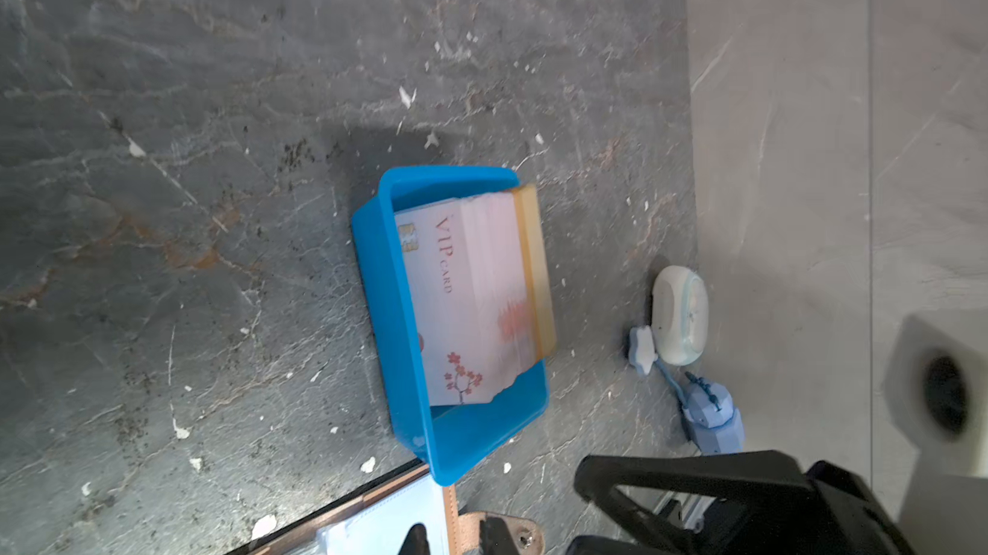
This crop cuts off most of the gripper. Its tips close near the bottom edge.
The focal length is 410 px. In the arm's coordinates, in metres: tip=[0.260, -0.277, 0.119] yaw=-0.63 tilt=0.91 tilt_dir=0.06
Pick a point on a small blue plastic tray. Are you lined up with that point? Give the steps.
Small blue plastic tray: pixel (375, 288)
Spot straight below the gripper: (282, 461)
Offset right in the picture ~ 0.032 m
Offset up in the picture ~ 0.070 m
Picture right, in the arm's axes = (cos(yaw), sin(yaw)) = (cos(-0.63), sin(-0.63)) = (0.808, -0.589)
Picture up, in the arm's axes = (-sin(yaw), cos(yaw)) = (0.589, 0.808)
Move = offset right * picture right + offset up * picture up = 0.032 * (0.808, -0.589) + 0.070 * (0.589, 0.808) = (0.067, 0.038) m
Target = tip + move = (0.260, -0.277) + (0.067, 0.038) = (0.327, -0.239) m
Distance to move = sqrt(0.067**2 + 0.038**2) = 0.077 m
Lined up (within 0.02 m)? 0.077 >= 0.02, so no
